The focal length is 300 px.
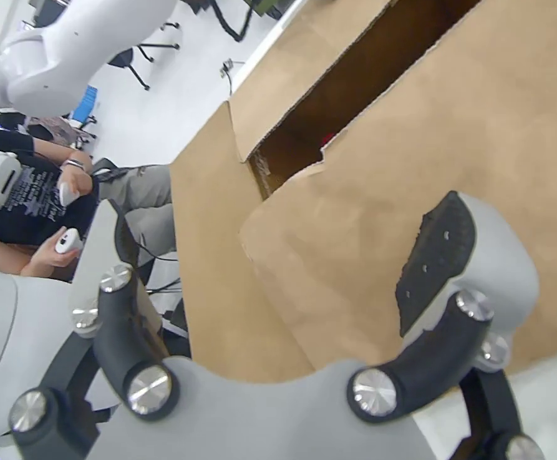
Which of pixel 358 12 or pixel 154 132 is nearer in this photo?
pixel 358 12

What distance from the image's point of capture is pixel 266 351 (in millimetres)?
205

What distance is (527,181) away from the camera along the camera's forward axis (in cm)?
11.5

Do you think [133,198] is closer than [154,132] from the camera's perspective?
Yes

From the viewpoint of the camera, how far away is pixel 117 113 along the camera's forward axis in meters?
3.08

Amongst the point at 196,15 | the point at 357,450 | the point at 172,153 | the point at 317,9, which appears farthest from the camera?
the point at 196,15

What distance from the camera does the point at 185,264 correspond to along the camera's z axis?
294 mm

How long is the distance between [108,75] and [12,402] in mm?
4439

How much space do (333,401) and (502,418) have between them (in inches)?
1.72

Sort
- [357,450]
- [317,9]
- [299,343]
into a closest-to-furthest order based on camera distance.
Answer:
[357,450]
[299,343]
[317,9]

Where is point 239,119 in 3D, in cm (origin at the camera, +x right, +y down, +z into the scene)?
(-4.0, -10.9, 28.5)

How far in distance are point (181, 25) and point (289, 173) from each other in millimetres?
3174

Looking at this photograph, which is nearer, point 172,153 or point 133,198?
point 133,198

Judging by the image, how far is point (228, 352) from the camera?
0.23 m

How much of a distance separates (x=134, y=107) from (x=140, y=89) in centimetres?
19.6

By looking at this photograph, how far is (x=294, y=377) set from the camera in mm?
186

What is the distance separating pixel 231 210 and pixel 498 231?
213 mm

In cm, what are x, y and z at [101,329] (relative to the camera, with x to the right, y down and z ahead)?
(-4.4, 2.5, 7.6)

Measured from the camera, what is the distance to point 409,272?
9.4 cm

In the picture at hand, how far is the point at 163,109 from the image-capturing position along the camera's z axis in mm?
2387

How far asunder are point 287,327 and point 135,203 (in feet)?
3.06

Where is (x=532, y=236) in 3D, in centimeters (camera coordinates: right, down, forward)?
(10.1, 0.4, 11.5)

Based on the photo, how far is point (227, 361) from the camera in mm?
228
